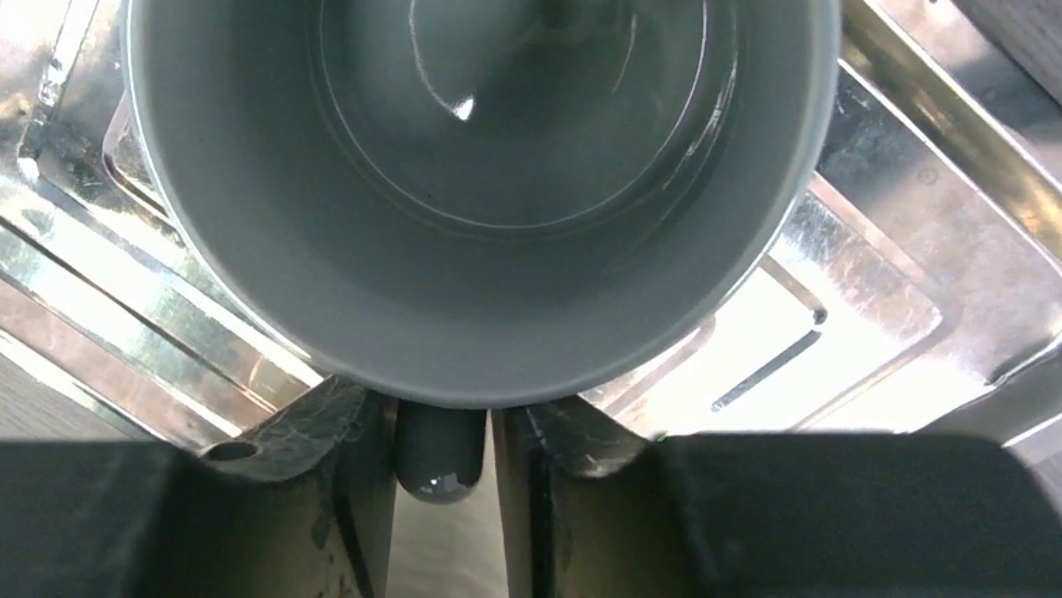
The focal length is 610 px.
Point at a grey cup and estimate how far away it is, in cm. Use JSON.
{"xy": [480, 118], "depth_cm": 15.4}
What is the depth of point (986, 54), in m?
0.14
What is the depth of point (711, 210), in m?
0.11
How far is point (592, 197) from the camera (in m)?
0.15
